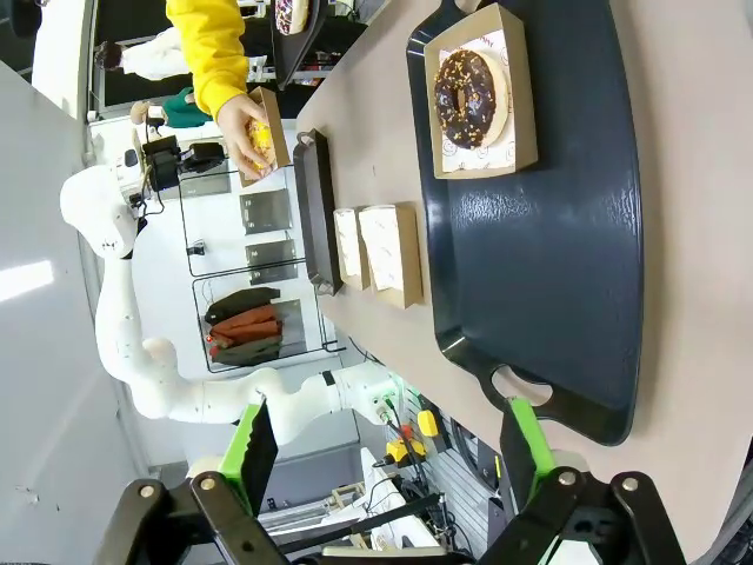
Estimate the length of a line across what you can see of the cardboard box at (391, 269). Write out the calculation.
True size ≈ 15.1 cm
Edge pixels: (386, 206), (395, 306)
Apparent size = sqrt((395 - 386)^2 + (306 - 206)^2) = 100 px
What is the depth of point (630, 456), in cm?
27.8
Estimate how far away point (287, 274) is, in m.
4.390
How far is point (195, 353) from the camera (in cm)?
412.6
